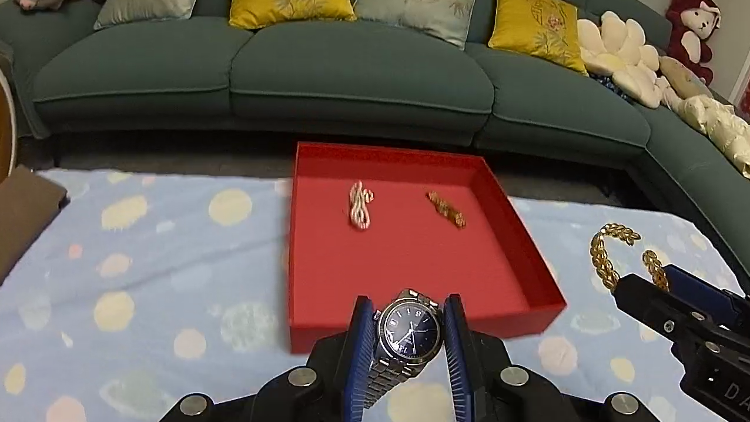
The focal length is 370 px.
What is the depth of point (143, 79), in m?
0.689
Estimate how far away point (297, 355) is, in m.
0.267
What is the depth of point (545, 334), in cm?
33.6
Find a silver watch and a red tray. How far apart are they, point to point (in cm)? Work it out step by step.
Silver watch: pixel (411, 320), depth ~ 11.3 cm
Red tray: pixel (489, 262), depth ~ 39.6 cm
Difference in the image plane ~ 8.8 cm
Depth difference = 39.6 - 11.3 = 28.3 cm
Total distance = sqrt(difference in the image plane**2 + depth difference**2) = sqrt(8.8**2 + 28.3**2) = 29.6 cm
